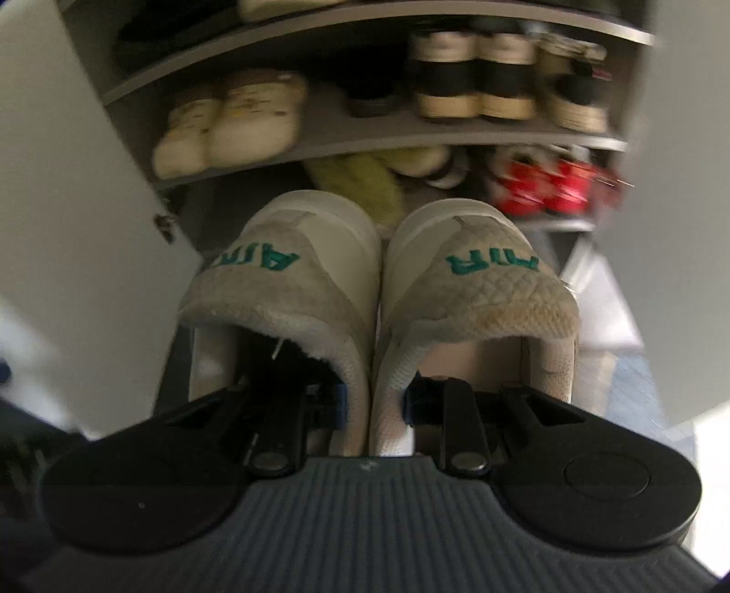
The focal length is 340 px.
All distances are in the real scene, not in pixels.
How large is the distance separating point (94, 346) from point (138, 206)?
21.2cm

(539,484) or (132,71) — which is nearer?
(539,484)

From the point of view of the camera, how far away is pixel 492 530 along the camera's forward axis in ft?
0.135

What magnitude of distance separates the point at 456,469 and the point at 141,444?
0.216ft

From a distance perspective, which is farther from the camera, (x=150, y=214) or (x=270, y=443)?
(x=150, y=214)

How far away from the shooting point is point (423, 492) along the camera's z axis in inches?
2.00

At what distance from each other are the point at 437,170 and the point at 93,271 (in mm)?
498

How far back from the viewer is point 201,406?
0.074 m

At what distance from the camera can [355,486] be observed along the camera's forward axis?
0.053 metres

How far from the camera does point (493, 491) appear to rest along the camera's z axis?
5.0cm

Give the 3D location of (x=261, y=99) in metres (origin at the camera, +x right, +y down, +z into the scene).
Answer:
(-0.142, -0.249, 0.362)

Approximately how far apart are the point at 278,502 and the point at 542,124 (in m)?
0.485

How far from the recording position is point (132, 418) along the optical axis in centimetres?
37.4

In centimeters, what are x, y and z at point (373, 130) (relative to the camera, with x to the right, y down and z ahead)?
(0.1, -21.4, 40.3)

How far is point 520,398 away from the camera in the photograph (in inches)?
3.15

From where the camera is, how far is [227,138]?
14.47 inches

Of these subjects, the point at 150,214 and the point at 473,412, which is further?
the point at 150,214

